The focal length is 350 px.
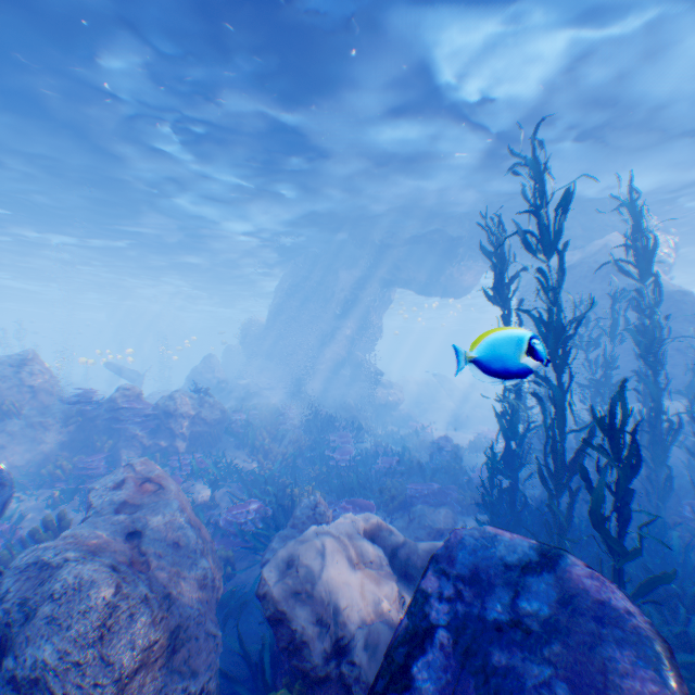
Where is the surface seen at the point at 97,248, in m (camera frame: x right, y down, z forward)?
(-18.45, -7.32, 25.61)

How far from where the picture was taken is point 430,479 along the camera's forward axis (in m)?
12.7

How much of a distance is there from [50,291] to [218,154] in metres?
41.3

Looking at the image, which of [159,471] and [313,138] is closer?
[159,471]

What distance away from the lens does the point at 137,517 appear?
5.88 meters

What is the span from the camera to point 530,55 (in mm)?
9320

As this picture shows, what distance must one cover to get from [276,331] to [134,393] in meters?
16.3

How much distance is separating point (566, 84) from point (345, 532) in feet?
43.7

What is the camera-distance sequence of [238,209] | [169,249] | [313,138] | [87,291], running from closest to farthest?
[313,138] < [238,209] < [169,249] < [87,291]

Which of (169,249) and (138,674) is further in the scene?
(169,249)

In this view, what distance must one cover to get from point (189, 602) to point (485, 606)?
407cm

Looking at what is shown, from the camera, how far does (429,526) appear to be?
30.0ft

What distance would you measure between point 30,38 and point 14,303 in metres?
58.2

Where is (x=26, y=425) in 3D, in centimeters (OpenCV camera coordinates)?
(-988, 239, 1070)

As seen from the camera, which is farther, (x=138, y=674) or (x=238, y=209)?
(x=238, y=209)

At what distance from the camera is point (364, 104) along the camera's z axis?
11.2 metres

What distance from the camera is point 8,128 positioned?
41.4 feet

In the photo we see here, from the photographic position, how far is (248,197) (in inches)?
686

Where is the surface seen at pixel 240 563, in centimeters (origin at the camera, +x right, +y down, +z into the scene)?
(-252, 508, 819)

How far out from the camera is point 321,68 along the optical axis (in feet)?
32.3

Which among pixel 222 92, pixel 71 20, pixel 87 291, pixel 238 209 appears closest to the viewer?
pixel 71 20

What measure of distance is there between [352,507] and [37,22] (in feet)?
48.5

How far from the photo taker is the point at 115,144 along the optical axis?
1345 centimetres
